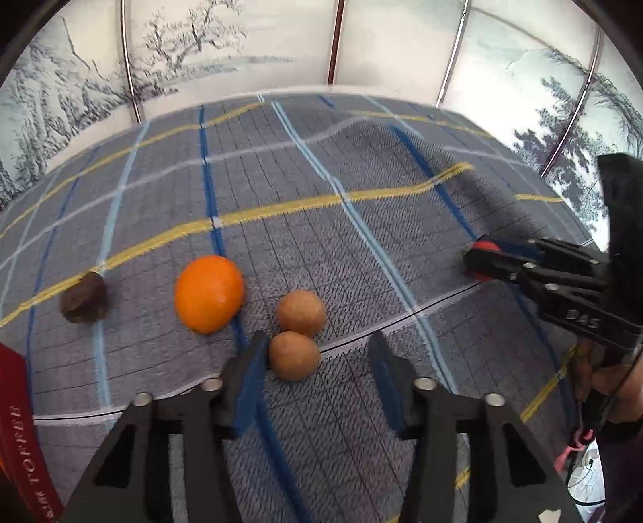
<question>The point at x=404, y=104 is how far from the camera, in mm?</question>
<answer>402 mm</answer>
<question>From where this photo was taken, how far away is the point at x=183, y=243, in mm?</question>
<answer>155 mm</answer>
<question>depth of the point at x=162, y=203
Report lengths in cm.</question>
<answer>17.6 cm</answer>
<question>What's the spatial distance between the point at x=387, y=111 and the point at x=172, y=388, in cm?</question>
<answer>46.8 cm</answer>
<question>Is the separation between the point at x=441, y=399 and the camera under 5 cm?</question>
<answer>no</answer>
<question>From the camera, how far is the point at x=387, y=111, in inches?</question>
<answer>13.9 in</answer>
